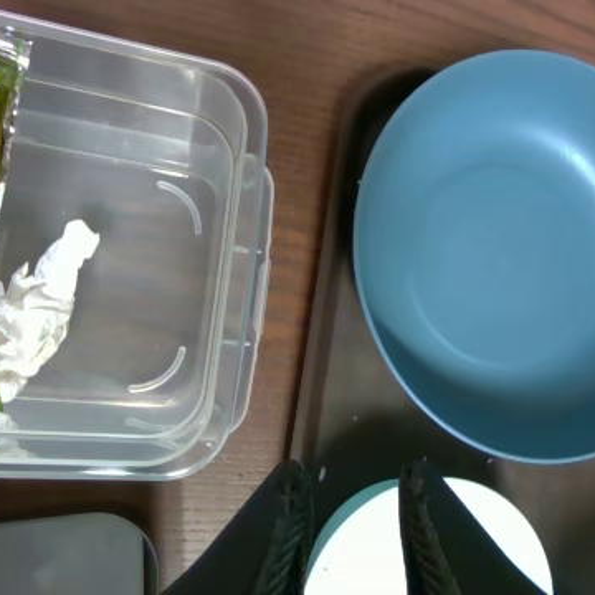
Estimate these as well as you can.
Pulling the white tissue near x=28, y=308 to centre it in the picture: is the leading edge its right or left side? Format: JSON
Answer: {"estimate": "right"}
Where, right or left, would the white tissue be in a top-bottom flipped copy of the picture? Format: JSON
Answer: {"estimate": "left"}
